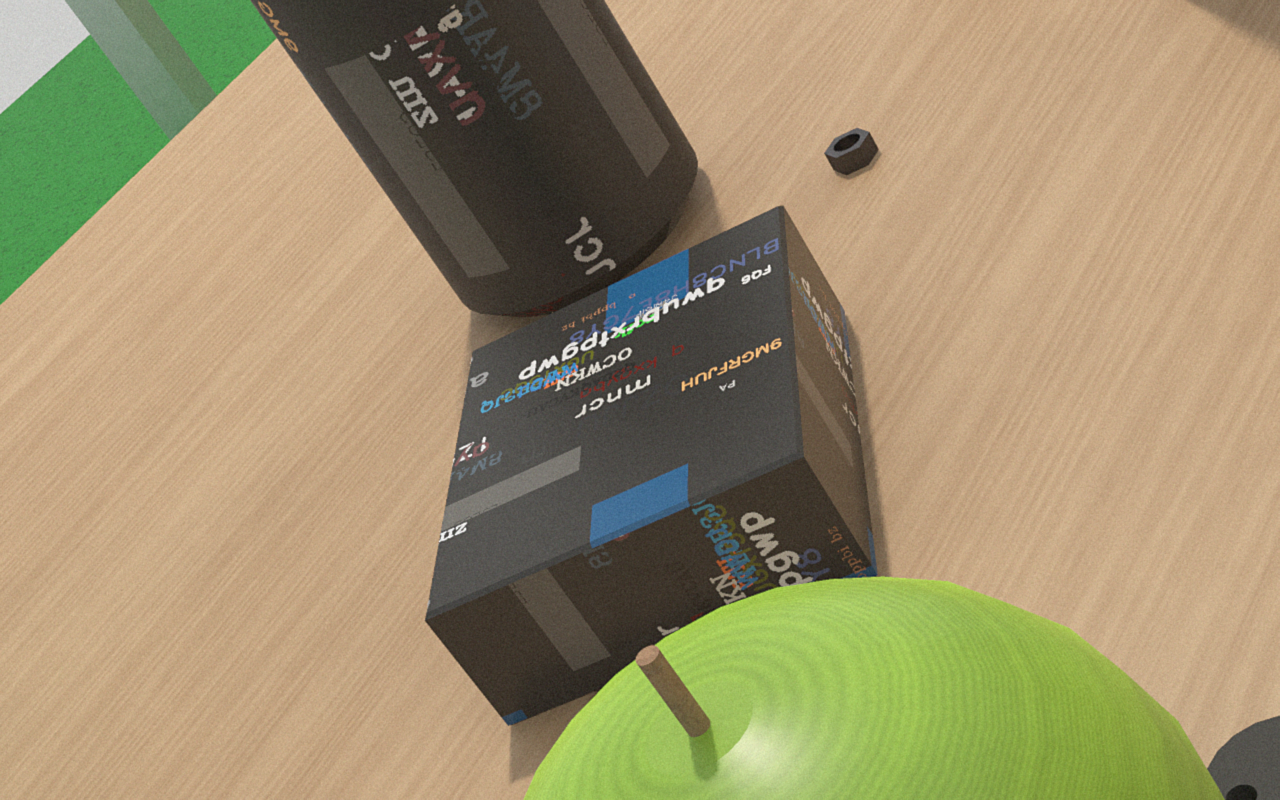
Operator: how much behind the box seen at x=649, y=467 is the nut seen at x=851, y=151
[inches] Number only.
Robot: 4
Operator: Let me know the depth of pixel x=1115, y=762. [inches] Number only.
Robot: 7
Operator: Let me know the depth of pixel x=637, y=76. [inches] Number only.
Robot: 17
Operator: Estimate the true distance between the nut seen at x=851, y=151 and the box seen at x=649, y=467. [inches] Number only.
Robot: 5
